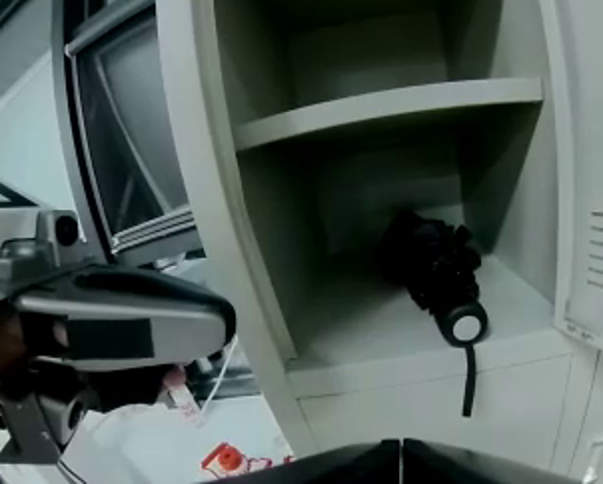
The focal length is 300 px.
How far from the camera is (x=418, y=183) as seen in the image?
1.841 ft

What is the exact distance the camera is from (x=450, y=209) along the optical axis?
1.817 feet

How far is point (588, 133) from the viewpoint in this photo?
0.14 meters

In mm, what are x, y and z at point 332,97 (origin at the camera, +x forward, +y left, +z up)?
(583, -49, 285)

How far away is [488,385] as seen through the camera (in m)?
0.21

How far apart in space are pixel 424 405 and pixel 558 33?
31.8 centimetres

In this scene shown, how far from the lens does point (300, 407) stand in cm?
25.8

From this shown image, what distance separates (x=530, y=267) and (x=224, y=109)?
33.5 centimetres

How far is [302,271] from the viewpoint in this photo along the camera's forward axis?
1.422 feet

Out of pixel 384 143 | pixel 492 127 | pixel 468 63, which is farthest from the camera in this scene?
pixel 384 143

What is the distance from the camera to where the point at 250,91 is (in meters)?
0.39

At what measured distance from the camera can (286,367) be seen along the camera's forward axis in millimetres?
258

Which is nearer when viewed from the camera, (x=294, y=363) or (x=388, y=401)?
(x=388, y=401)

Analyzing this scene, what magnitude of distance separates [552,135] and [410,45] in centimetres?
43.3

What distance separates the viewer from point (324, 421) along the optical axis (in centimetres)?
25.6

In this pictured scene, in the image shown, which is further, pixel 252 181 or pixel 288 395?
pixel 252 181

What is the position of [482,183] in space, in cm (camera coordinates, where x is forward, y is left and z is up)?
(40.9, -27.0, 10.1)

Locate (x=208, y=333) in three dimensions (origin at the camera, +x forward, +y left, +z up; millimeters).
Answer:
(149, 47, -43)

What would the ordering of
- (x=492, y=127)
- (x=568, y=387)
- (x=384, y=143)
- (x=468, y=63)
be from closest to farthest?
(x=568, y=387), (x=492, y=127), (x=468, y=63), (x=384, y=143)

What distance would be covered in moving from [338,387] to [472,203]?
411 millimetres

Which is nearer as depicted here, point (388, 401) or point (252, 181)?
point (388, 401)

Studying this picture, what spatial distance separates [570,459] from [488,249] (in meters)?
0.33

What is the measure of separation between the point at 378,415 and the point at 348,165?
18.38 inches
